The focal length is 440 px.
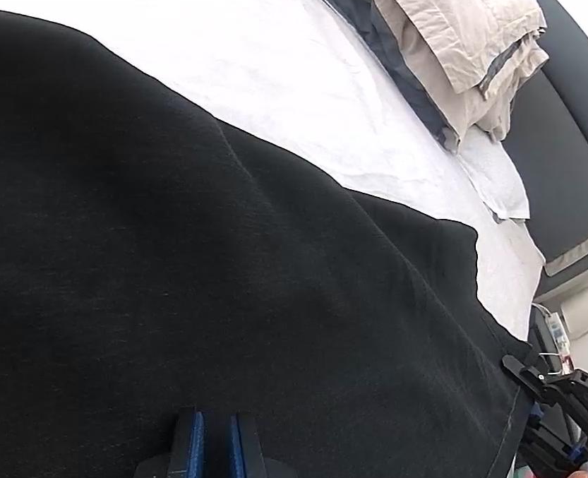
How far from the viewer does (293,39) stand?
1.320ft

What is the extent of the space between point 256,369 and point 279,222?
2.26 inches

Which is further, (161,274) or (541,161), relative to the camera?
(541,161)

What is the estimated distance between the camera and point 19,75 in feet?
0.32

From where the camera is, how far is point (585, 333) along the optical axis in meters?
1.61

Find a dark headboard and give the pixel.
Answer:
(586,143)

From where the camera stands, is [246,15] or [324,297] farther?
[246,15]

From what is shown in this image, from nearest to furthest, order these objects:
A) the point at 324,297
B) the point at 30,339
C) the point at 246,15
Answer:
1. the point at 30,339
2. the point at 324,297
3. the point at 246,15

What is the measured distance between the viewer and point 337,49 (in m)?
0.56

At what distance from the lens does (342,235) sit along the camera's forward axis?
0.19m

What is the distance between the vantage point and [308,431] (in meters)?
0.13

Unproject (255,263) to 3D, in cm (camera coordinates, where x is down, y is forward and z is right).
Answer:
(0.9, 14.9, -1.3)

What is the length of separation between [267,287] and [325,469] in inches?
2.58

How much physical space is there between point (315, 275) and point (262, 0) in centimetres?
38.1

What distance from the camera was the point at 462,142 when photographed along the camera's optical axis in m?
0.99

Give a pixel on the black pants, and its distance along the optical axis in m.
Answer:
(0, 256), 0.084 m

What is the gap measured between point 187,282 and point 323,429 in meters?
0.07

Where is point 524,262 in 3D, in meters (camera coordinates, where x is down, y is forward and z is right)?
(0.036, 1.078, 0.639)

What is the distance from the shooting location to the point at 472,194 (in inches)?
32.84
